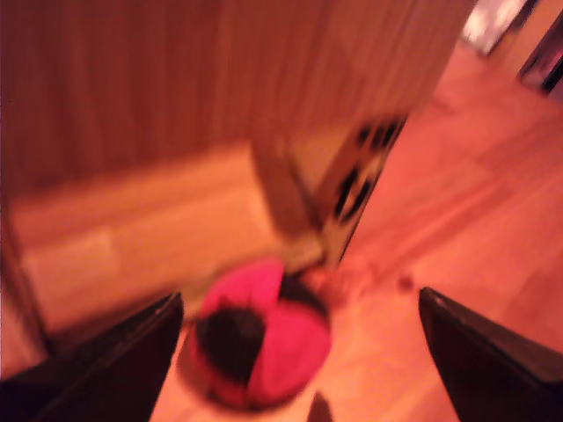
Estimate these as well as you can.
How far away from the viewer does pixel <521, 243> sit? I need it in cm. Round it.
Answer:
28
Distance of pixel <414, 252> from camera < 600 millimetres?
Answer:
yes
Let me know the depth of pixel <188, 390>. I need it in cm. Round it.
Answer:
17
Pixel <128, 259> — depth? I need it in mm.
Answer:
176
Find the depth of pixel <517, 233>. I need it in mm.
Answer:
284
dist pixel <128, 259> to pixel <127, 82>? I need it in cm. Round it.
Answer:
11
